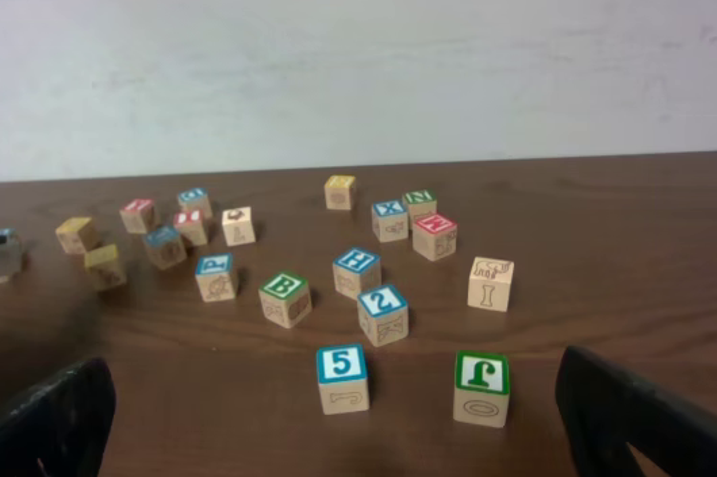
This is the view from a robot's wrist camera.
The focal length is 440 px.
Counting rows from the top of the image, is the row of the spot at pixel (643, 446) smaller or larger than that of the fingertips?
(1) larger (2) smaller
(1)
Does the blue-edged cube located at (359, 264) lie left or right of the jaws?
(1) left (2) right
(2)
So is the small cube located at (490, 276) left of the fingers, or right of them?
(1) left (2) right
(2)
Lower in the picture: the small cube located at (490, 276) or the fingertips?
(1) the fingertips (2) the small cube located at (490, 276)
(1)
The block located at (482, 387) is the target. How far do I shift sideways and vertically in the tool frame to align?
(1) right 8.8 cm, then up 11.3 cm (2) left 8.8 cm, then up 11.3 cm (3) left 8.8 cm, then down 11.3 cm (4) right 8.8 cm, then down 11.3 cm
(4)
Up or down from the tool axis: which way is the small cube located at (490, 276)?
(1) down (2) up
(1)
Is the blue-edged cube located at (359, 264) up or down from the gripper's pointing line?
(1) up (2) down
(2)
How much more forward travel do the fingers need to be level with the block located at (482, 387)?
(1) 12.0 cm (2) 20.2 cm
(1)
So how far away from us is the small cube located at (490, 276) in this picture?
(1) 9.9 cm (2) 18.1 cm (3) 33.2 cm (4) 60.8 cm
(3)
